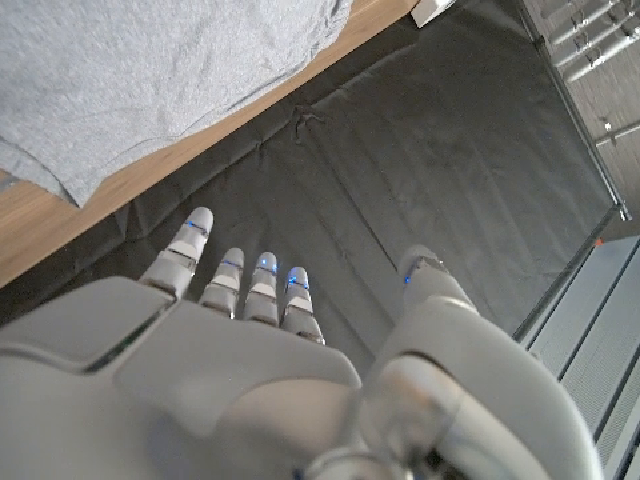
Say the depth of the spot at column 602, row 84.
It's about 1.55 m away.
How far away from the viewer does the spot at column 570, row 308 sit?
1.58 m.
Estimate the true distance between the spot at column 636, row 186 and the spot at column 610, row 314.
Around 0.61 m.
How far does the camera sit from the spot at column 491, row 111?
The camera is 0.89 m from the spot at column 491, row 111.
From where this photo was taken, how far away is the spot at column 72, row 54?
Depth: 0.18 m.
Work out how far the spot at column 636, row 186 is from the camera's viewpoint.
1.68 m, roughly.
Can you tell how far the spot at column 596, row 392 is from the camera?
The camera is 1.55 m from the spot at column 596, row 392.
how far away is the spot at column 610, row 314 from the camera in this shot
It's about 1.67 m away.
